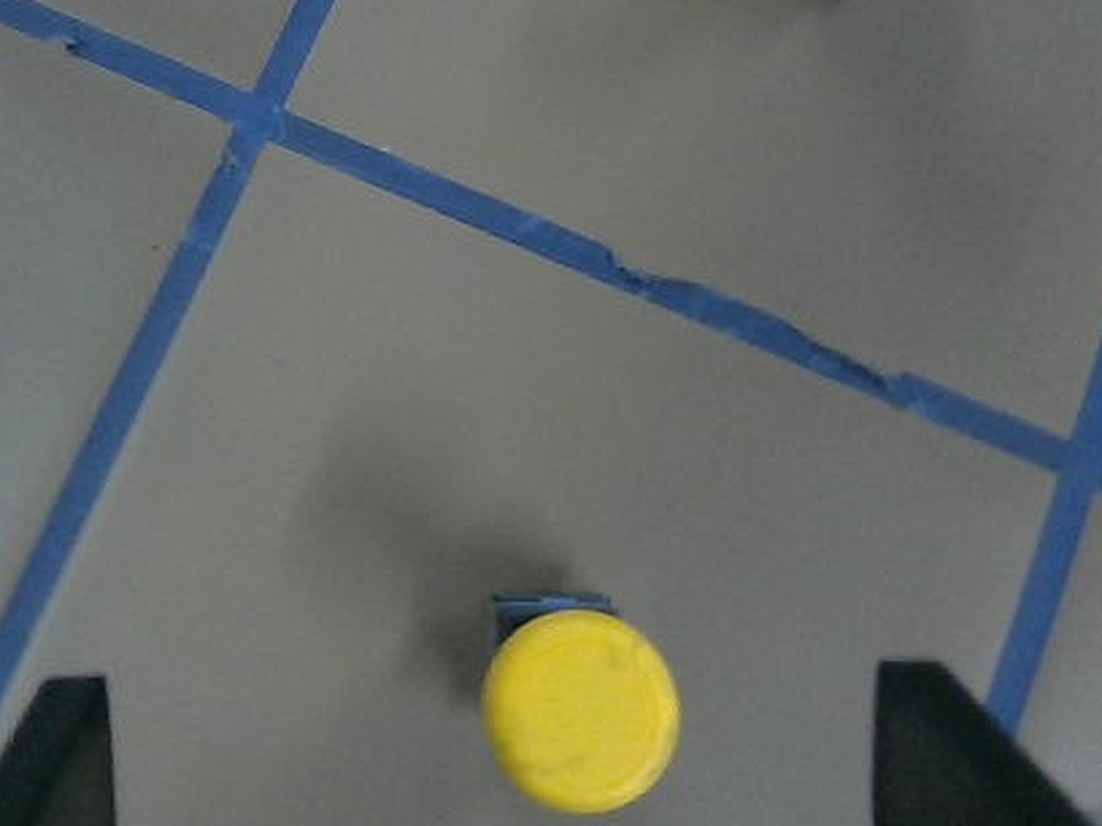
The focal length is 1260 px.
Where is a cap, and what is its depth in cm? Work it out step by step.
Location: (582, 703)
Endpoints: (582, 611), (582, 811)
Apparent size = 811 − 611 = 200 px
Actual size ≈ 3.8 cm
Distance = focal length × actual size / apparent size = 1260 × 3.8 / 200 = 23.9 cm
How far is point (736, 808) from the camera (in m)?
0.319
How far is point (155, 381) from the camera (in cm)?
34.2
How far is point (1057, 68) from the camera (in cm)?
35.1
